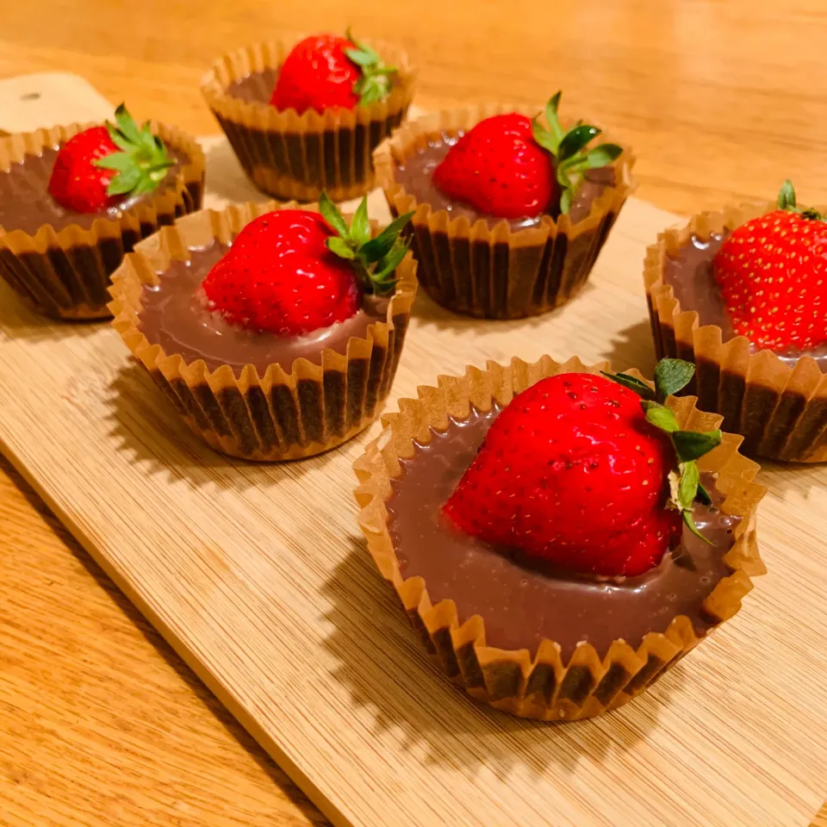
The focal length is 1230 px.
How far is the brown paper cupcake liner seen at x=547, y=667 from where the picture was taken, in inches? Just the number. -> 7.6
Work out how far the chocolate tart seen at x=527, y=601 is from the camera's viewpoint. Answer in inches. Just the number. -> 7.9
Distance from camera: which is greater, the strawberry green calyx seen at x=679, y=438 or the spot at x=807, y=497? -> spot at x=807, y=497
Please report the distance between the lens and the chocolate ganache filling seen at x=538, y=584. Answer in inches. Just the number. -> 8.0
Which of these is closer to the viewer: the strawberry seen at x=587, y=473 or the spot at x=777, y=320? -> strawberry seen at x=587, y=473
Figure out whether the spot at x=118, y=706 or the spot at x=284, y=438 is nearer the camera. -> spot at x=118, y=706
